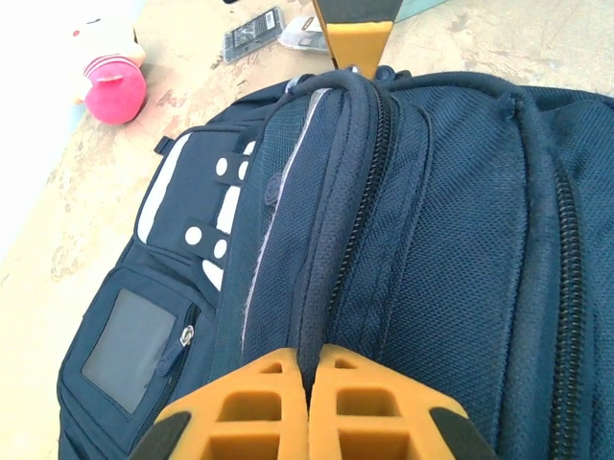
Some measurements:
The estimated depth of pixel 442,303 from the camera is 9.7 centimeters.
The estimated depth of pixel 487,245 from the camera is 9.8 centimeters.
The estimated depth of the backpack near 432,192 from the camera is 10.6 centimeters.
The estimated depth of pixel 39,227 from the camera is 53.8 centimeters.
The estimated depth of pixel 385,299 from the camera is 10.0 centimeters.
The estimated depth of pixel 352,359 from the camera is 8.1 centimeters.
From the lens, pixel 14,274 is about 51.6 centimeters away.
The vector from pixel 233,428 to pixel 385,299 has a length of 5.4 centimeters.
